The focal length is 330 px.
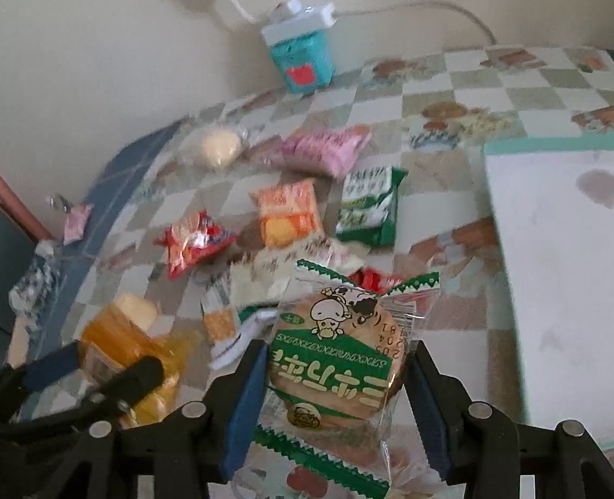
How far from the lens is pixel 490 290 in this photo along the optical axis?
0.194 metres

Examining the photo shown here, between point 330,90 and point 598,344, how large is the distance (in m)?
0.468

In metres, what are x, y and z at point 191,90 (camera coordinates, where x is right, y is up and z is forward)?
(-0.248, 0.334, 0.603)

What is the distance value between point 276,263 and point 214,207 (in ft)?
0.676

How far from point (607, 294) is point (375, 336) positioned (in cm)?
18.2

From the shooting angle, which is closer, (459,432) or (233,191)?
(459,432)

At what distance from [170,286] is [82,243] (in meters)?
0.335

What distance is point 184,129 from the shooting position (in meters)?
0.605

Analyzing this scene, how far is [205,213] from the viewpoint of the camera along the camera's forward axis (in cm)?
33.2

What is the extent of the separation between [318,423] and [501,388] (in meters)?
0.127

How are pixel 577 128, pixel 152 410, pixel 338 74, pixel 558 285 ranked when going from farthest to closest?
pixel 338 74, pixel 577 128, pixel 558 285, pixel 152 410

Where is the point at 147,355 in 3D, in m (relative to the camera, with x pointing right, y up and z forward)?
(-0.084, -0.055, 0.152)

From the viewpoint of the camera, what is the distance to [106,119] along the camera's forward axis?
69.5 cm

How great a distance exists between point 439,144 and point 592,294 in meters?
0.205

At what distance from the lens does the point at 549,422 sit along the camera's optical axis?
0.128 metres

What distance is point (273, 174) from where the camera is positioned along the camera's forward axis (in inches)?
14.66

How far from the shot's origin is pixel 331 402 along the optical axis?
95 millimetres

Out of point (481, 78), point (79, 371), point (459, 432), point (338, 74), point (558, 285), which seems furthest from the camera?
point (338, 74)

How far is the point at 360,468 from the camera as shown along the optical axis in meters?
0.089

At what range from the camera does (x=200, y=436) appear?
0.224ft

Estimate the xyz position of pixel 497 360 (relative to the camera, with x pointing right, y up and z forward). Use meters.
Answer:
(0.114, -0.067, 0.166)

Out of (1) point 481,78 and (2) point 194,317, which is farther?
(1) point 481,78

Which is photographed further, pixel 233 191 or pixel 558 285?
pixel 233 191
